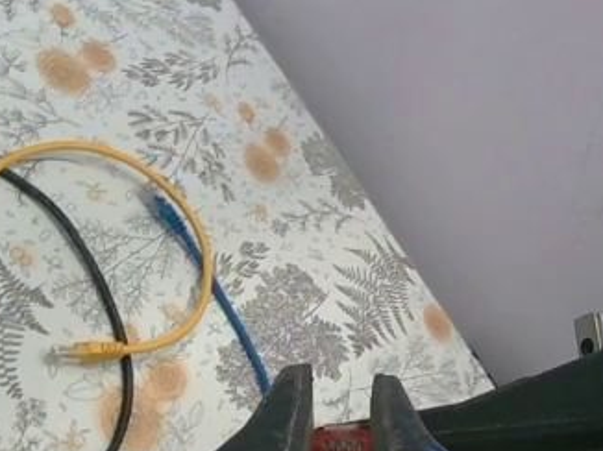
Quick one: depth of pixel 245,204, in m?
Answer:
0.619 meters
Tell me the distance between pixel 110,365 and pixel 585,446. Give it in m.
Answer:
0.366 meters
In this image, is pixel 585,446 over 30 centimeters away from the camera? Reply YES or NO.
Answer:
NO
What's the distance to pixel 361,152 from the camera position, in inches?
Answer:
30.6 inches
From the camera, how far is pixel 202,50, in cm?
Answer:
68.1 centimeters
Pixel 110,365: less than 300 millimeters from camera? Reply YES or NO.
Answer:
NO
